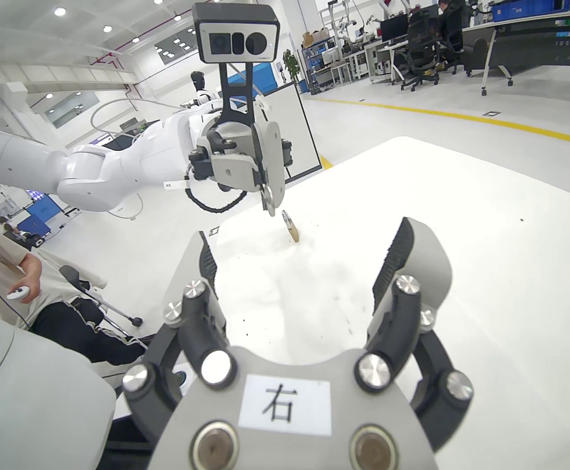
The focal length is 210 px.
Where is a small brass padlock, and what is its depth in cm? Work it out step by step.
Position in the image: (291, 228)
Edge pixels: (281, 211), (298, 240)
Size in the image = sqrt((298 - 281)**2 + (240 - 211)**2) = 34 px
Real size ~ 7.0 cm
Depth = focal length * real size / size in the image = 210 * 7.0 / 34 = 43.2 cm
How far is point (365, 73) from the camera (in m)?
5.361
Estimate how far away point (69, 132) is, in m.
4.774
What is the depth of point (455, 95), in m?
2.513
